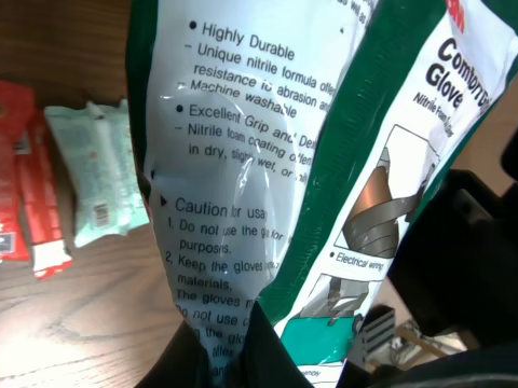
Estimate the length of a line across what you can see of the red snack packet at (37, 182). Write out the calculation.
Actual span ≈ 14.0 cm
Edge pixels: (28, 125), (53, 273)
Apparent span = √((53 − 28)² + (273 − 125)²) = 150 px
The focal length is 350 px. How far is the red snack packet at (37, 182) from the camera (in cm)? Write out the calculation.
Distance from the camera = focal length × actual span / apparent span = 350 × 14.0 / 150 = 32.7 cm
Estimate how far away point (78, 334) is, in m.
0.357
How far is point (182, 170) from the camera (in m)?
0.071
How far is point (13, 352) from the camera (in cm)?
32.4
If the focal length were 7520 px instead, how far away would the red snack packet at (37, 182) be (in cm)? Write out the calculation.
Distance from the camera = focal length × actual span / apparent span = 7520 × 14.0 / 150 = 701.9 cm
